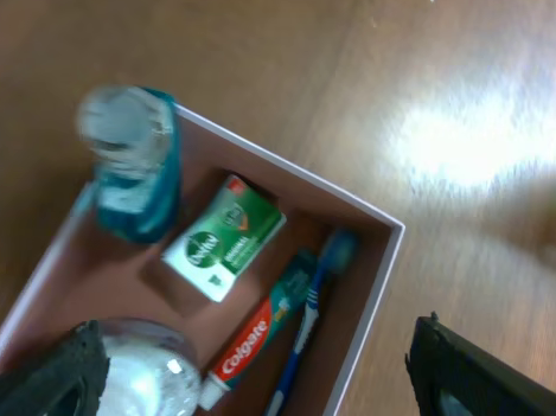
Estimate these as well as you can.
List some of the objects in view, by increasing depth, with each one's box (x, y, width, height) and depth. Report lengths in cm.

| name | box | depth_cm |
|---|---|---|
| blue bottle | [78, 87, 102, 156] | 14.9 |
| clear plastic jar | [97, 319, 105, 97] | 19.7 |
| green soap box | [162, 175, 124, 127] | 29.6 |
| red toothpaste tube | [199, 251, 118, 159] | 31.2 |
| blue toothbrush | [266, 230, 92, 186] | 32.1 |

